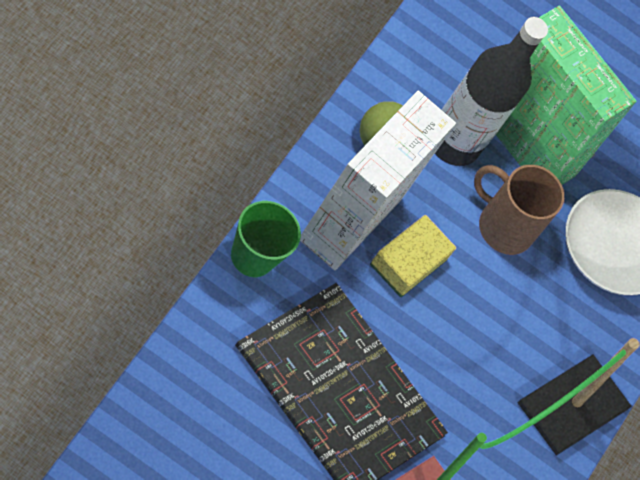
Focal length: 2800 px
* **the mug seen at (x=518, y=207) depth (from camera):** 3.56 metres
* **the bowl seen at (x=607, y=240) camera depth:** 3.70 metres
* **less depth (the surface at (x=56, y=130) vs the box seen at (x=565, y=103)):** the box seen at (x=565, y=103)
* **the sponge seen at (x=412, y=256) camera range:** 3.56 metres
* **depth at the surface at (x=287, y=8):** 4.72 metres
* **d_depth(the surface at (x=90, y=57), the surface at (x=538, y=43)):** 1.10 metres
